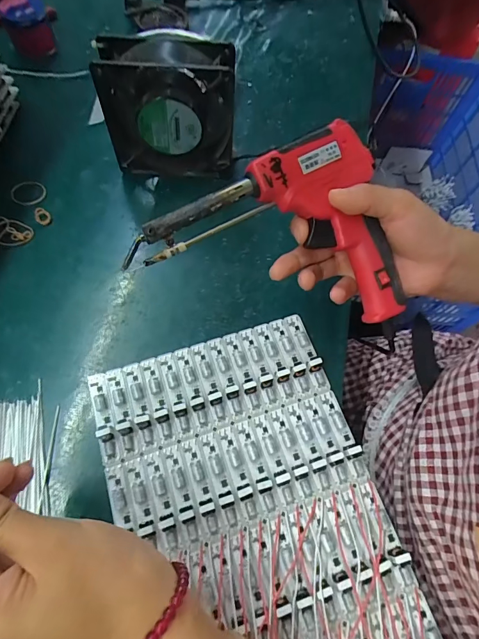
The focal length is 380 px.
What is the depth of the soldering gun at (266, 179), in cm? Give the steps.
Endpoints: (122, 267), (396, 266)
Actual span ~ 20.3 cm
Span in pixels = sqrt((396 - 122)**2 + (267 - 266)**2) = 274 px
Depth = focal length * actual span / span in pixels = 380 * 20.3 / 274 = 28.2 cm
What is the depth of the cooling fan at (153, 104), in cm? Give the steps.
Endpoints: (89, 70), (235, 70)
Actual span ~ 14.1 cm
Span in pixels = 235 - 89 = 146 px
Depth = focal length * actual span / span in pixels = 380 * 14.1 / 146 = 36.7 cm
